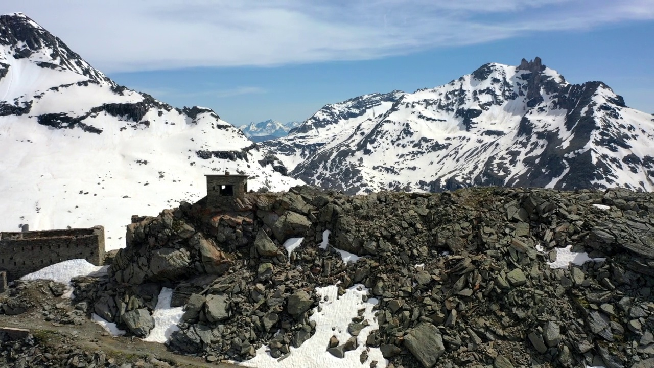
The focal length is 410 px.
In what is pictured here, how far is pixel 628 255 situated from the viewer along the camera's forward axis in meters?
34.4

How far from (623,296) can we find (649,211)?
11277 millimetres

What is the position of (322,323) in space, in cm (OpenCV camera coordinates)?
(-43, 1244, 3650)

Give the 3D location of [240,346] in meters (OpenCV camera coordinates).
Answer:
(-7.51, 14.06, 35.53)

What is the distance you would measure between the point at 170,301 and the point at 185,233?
6.98 metres

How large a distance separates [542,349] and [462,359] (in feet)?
19.7

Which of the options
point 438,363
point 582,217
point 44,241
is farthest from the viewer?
point 44,241

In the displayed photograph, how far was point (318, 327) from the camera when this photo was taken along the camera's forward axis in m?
36.3

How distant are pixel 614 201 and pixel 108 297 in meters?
52.3

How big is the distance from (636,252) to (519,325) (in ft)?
38.6

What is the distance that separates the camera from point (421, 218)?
143 feet

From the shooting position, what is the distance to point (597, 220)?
38344mm

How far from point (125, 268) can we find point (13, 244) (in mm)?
14630

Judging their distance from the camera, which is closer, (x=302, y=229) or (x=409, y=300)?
(x=409, y=300)

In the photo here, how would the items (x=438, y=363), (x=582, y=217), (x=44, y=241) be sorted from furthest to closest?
(x=44, y=241)
(x=582, y=217)
(x=438, y=363)

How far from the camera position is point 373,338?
3438 centimetres

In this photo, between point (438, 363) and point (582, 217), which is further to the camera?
point (582, 217)

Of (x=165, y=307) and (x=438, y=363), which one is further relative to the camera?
(x=165, y=307)

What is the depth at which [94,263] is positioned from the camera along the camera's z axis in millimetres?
47750

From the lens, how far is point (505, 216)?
40875mm

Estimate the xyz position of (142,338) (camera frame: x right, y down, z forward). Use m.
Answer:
(-17.21, 14.40, 38.31)

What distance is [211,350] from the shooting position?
35.8 m

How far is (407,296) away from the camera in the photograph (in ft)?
120
